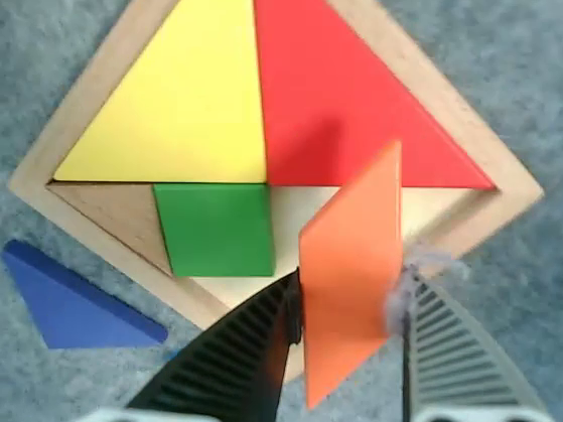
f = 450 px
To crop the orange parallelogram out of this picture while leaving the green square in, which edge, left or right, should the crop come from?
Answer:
right
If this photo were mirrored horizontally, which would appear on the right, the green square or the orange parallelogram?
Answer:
the green square
